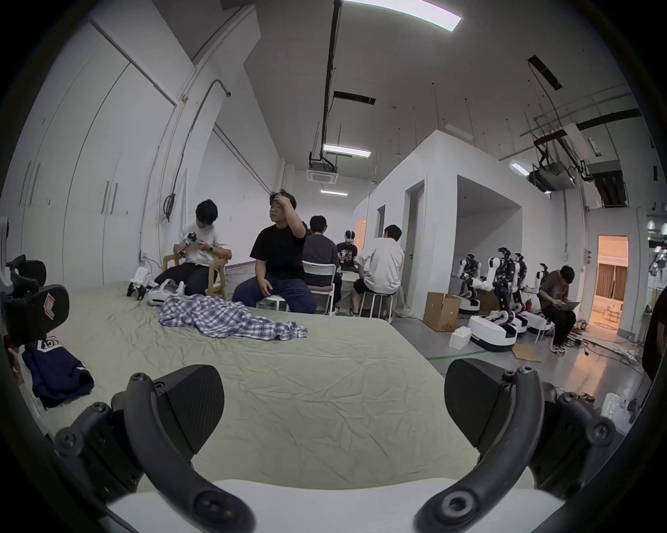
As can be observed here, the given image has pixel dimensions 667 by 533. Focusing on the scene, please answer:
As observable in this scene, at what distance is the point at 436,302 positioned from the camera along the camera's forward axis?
240.1 cm

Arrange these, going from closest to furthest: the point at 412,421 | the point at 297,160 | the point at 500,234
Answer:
the point at 412,421, the point at 500,234, the point at 297,160

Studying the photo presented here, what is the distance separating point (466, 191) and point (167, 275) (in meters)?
4.536

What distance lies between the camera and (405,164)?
3.685 m

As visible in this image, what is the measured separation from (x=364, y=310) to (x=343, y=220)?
7.107 meters

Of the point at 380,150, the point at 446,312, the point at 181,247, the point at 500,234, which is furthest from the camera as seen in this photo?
the point at 380,150

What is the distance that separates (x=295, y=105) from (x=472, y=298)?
23.094 ft

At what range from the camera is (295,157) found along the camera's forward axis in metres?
8.451

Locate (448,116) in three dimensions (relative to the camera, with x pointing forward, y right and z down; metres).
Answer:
(4.013, 3.385, -4.450)

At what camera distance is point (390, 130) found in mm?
5567

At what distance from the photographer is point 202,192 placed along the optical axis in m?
3.355

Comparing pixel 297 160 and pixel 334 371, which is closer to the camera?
pixel 334 371

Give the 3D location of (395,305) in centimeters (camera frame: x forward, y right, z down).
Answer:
(257.6, 84.4, 51.9)

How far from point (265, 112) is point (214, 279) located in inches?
254.41

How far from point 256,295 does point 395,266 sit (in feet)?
4.978

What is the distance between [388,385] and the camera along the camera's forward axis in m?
0.514

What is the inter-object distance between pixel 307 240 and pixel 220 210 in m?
3.602

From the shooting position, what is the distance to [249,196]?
6023mm

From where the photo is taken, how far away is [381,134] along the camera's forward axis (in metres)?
5.912

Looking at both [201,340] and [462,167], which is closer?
[201,340]

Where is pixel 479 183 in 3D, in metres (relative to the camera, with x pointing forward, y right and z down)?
(2.559, 2.491, -1.427)

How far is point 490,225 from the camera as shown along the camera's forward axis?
362.6 centimetres

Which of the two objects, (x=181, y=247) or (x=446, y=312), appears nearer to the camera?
(x=181, y=247)
